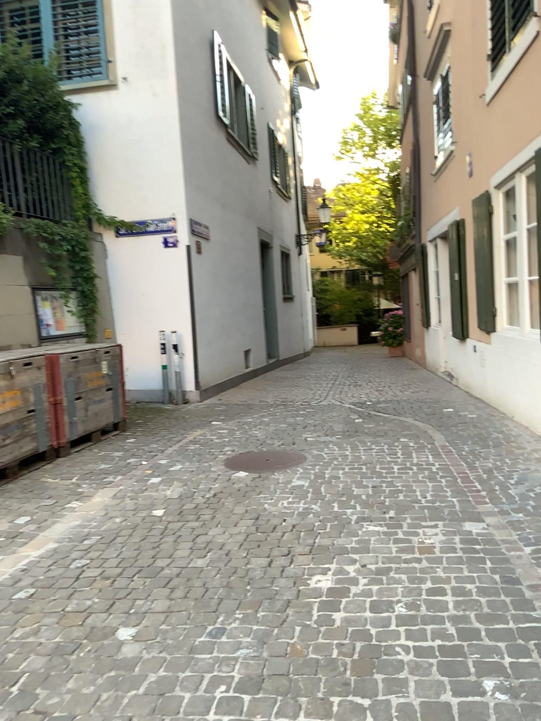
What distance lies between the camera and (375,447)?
4945 mm

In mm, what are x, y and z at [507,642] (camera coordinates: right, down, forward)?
(815, 992, 2053)

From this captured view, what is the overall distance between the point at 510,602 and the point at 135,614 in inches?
59.1

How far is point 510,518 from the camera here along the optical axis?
3.14 metres

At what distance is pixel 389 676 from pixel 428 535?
116cm

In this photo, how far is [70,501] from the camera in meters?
4.11

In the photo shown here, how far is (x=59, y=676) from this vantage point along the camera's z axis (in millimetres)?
2123

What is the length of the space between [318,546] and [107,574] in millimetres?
1043

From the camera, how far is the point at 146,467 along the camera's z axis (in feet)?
15.9

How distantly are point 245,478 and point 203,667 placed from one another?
231 centimetres

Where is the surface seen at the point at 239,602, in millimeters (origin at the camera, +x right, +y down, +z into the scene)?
(-124, 1045, 2504)

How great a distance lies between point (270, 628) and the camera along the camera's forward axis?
2.28 meters

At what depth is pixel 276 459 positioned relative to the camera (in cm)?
480

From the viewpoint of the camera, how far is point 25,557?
3.23 meters

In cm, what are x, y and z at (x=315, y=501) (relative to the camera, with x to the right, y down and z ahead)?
(29, 92, 372)

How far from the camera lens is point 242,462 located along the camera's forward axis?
4762 millimetres
